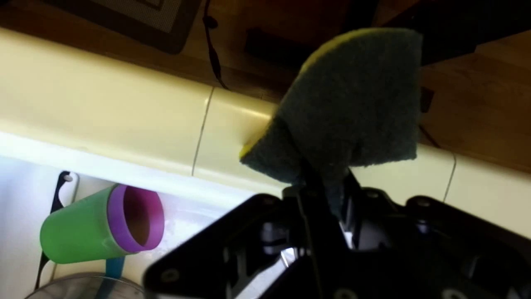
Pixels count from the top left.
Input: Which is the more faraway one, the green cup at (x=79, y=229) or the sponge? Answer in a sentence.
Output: From the camera's viewpoint, the farther of the green cup at (x=79, y=229) and the sponge is the green cup.
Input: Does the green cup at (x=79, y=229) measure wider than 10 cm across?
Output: no
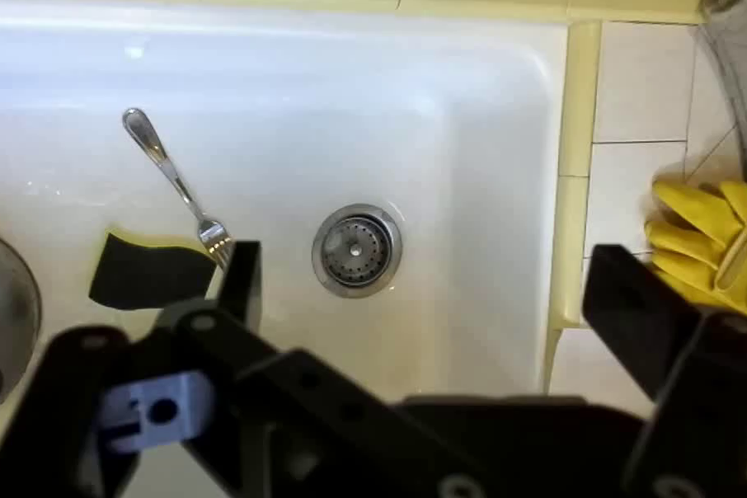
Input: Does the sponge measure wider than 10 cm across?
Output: no
